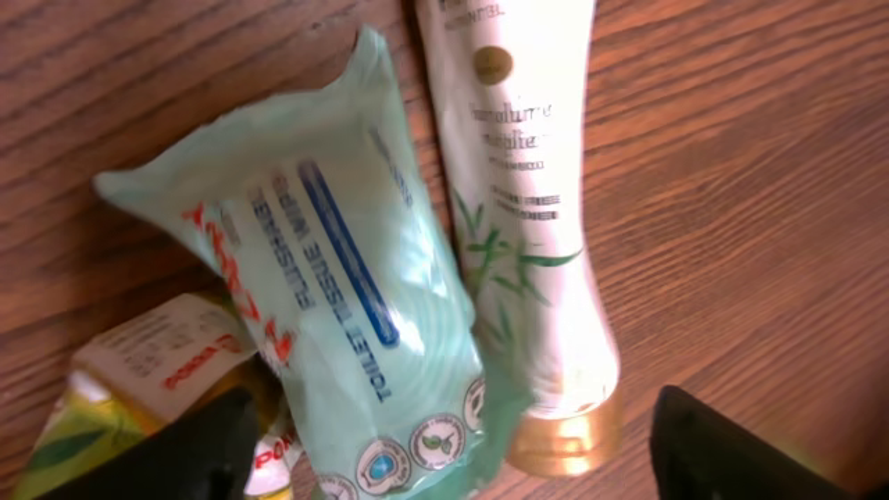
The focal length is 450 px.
how far do my fingers have to go to hit the pale green packet at [285, 192], each way
Report lengths in inches. Answer in JSON. Count right and up and forward as positive.
Answer: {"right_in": -1.5, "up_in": 1.5, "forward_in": 1.2}
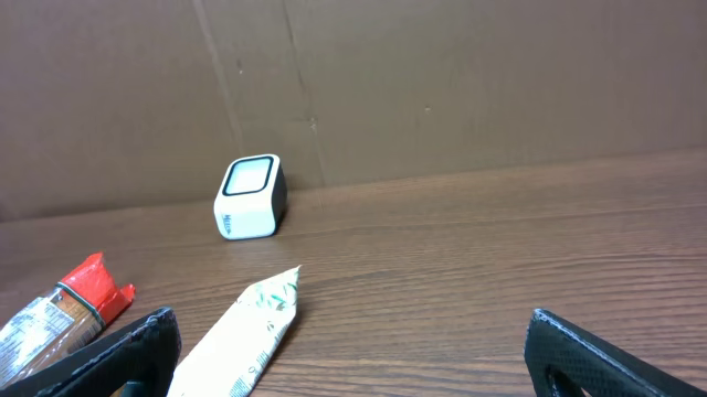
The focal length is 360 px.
how far do my fingers have to go to hit the cream-coloured plastic tube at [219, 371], each way
Report lengths in inches. Answer in JSON. Positive means right and up and forward.
Answer: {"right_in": -4.1, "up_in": -6.7, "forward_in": 4.9}
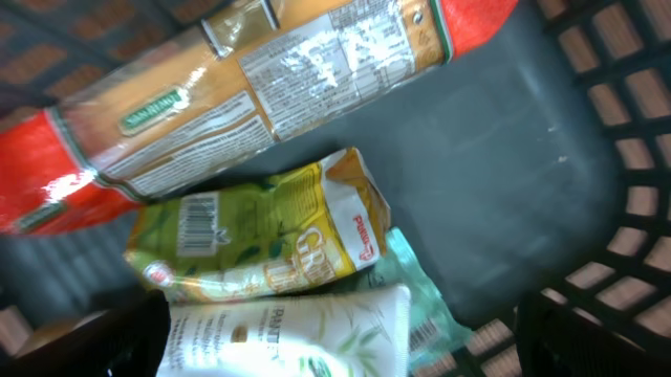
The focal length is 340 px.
how far do my fingers have to go to hit the pale green packet, each way
Report lengths in inches. Answer in JSON. Use signs: + is right and up and forward.
Answer: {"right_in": 2.4, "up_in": -3.8, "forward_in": 2.9}
